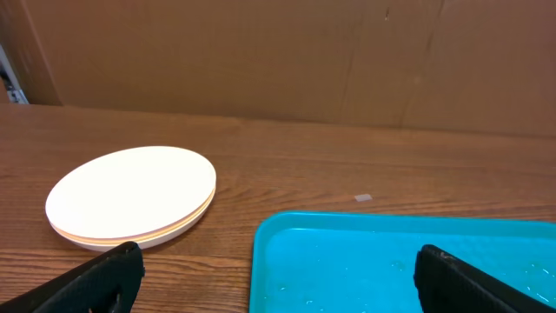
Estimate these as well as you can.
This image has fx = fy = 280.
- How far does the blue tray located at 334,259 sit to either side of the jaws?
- right: 6.0 centimeters
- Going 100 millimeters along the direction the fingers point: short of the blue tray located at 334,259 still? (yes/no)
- yes
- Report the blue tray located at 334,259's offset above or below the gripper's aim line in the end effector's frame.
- down: 15.9 centimeters
